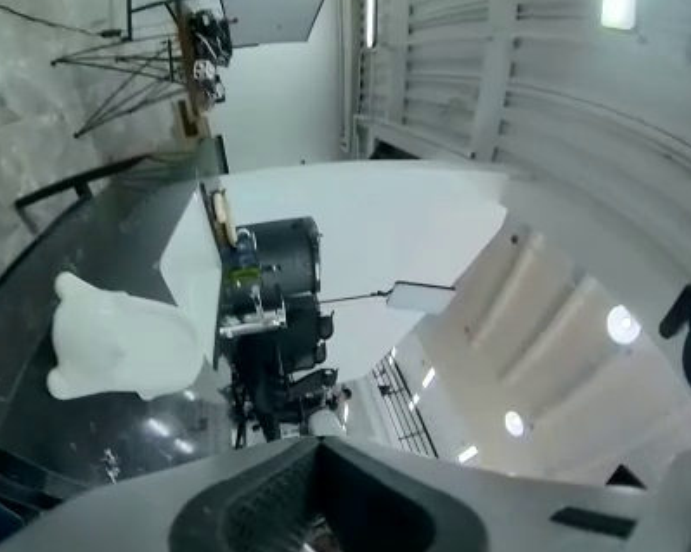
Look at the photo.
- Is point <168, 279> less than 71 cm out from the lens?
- yes
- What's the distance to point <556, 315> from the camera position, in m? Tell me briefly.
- Point <556, 315> has a depth from the camera of 4.896 m.
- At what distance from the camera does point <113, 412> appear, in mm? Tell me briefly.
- The range from the camera to point <113, 412> is 175 mm.
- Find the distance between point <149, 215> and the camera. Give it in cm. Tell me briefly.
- The camera is separated from point <149, 215> by 32.3 cm.
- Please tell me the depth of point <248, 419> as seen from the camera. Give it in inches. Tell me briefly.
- Measured from the camera, point <248, 419> is 88.2 in away.
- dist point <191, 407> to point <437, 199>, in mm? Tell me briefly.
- Between point <191, 407> and point <437, 199>, the distance is 1893 mm.
